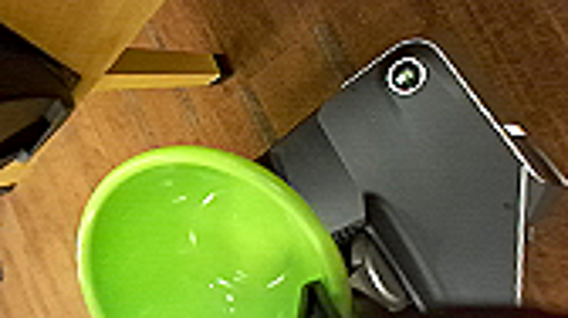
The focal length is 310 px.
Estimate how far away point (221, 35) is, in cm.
100.1
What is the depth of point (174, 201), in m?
0.161
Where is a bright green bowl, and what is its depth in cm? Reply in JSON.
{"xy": [204, 241], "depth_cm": 16.9}
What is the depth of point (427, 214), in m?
0.475
